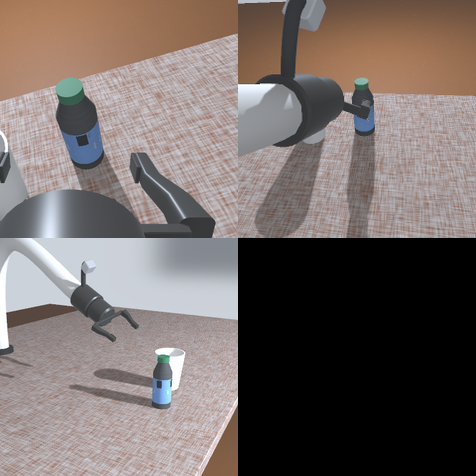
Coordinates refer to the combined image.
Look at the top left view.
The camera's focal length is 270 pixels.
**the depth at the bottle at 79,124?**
About 12.0 inches from the camera.

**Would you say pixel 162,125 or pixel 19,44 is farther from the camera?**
Pixel 19,44 is the farther one.

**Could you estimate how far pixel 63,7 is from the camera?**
Close to 86.0 inches.

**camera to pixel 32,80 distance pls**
About 64.4 inches.

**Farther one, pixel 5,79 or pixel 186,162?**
It would be pixel 5,79.

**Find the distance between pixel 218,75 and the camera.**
It's 18.9 inches away.

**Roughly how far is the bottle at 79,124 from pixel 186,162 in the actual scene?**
Around 6.4 inches, point to point.

